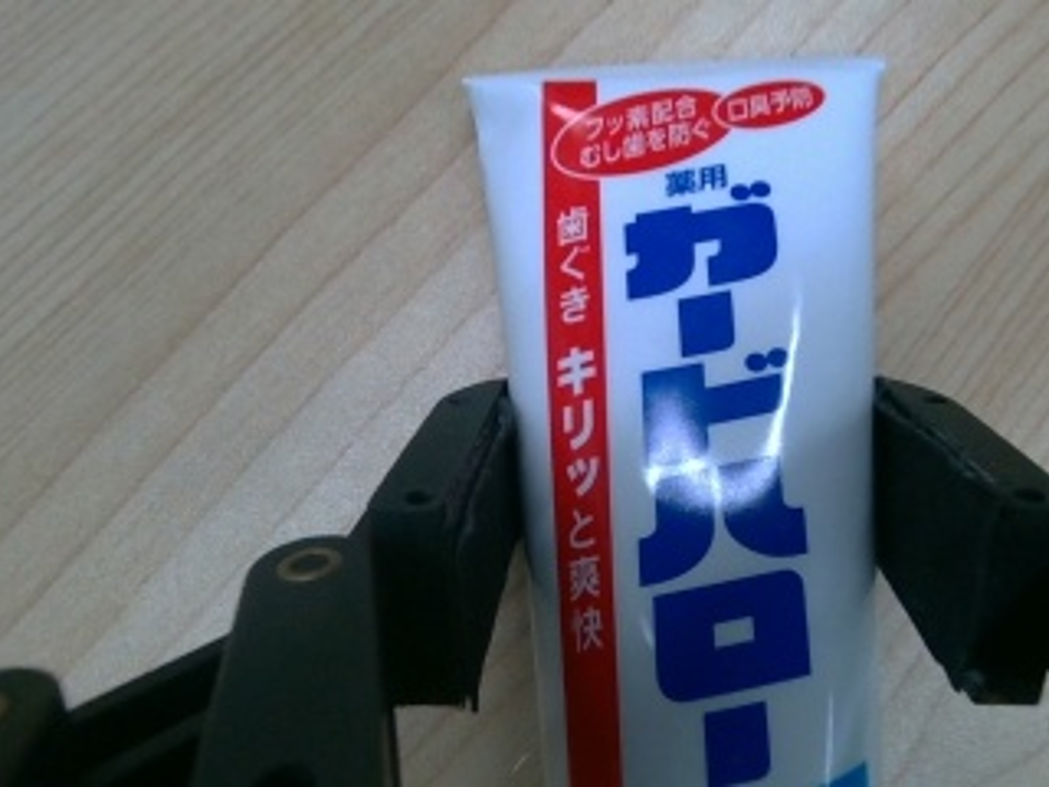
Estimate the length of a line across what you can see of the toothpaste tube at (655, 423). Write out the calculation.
True span ~ 4.0 cm
Edge pixels: (519, 423), (870, 423)
Apparent span = 870 - 519 = 351 px
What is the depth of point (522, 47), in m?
0.113
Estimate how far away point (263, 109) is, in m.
0.112
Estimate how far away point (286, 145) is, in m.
0.112
